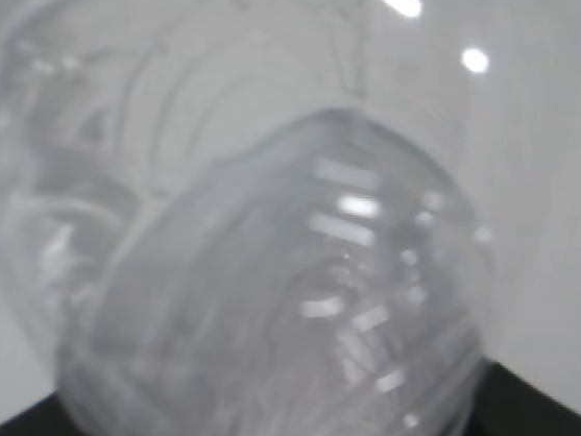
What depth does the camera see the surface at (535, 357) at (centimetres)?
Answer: ~31.4 cm.
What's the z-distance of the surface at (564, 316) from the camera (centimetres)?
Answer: ~32.6 cm.
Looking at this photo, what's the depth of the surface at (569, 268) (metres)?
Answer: ~0.330 m.
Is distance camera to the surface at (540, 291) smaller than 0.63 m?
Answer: Yes.
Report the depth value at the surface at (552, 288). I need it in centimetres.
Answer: ~32.9 cm.
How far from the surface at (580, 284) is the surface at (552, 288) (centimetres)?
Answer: ~1.8 cm.
